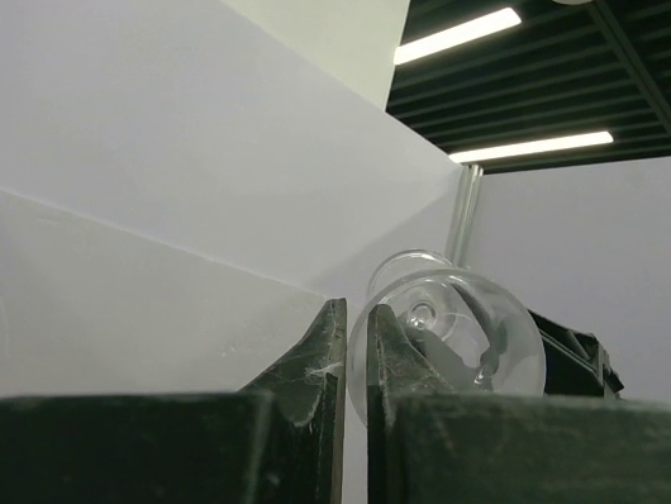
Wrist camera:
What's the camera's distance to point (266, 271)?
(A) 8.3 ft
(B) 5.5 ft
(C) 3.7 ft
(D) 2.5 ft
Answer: D
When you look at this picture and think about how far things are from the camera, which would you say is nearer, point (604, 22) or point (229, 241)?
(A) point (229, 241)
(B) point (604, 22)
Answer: A
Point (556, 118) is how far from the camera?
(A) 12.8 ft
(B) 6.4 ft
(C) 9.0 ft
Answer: C
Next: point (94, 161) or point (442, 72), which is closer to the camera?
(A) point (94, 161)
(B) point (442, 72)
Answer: A
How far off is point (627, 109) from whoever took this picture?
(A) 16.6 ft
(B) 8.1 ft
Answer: B
